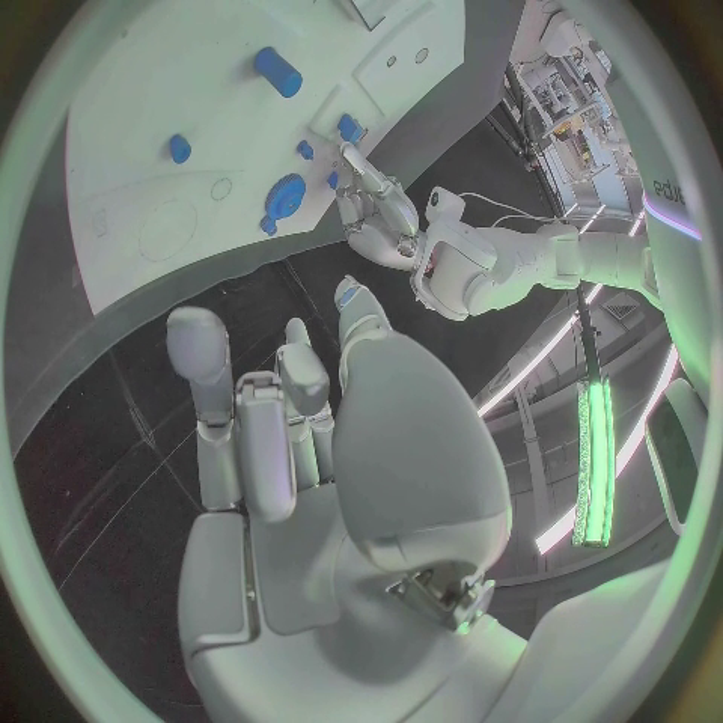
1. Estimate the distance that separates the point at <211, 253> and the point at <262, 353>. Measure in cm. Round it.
61 centimetres.
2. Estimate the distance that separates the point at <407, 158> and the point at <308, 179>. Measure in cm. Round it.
31 centimetres.
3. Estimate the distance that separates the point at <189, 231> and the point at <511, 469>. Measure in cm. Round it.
315 centimetres.
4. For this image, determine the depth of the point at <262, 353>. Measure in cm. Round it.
79 centimetres.
